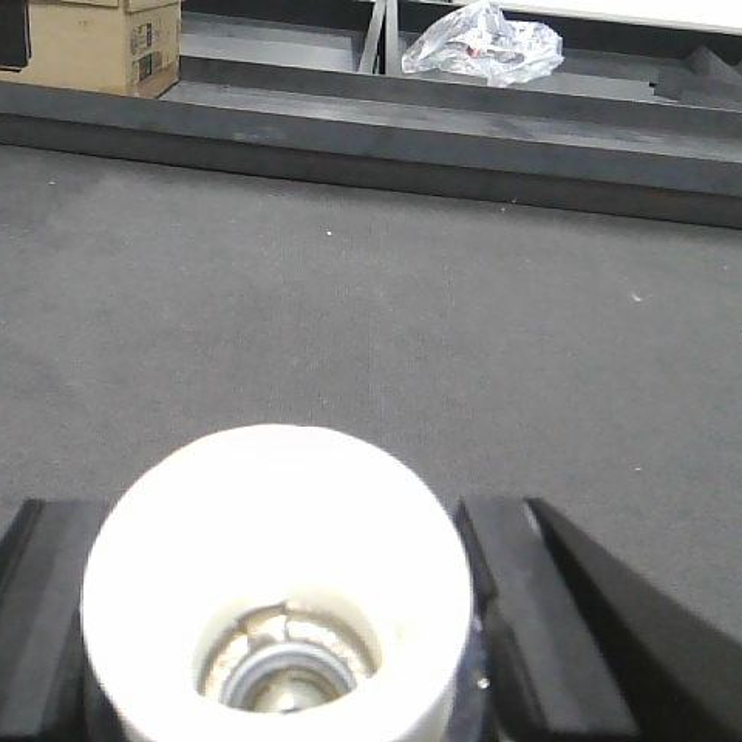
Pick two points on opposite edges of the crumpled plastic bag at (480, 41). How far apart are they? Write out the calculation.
Physical size ≈ 27.4 cm
Opposite edges: (421, 34), (564, 53)
Apparent size = √((564 − 421)² + (53 − 34)²) = 144 px
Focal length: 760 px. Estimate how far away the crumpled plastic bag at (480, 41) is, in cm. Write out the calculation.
Distance from the camera = focal length × physical size / apparent size = 760 × 27.4 / 144 = 144.6 cm
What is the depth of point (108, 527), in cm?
9.9
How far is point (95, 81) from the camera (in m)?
0.884
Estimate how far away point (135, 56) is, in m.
0.900
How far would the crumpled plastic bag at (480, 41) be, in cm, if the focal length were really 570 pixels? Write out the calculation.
Distance from the camera = focal length × physical size / apparent size = 570 × 27.4 / 144 = 108.5 cm
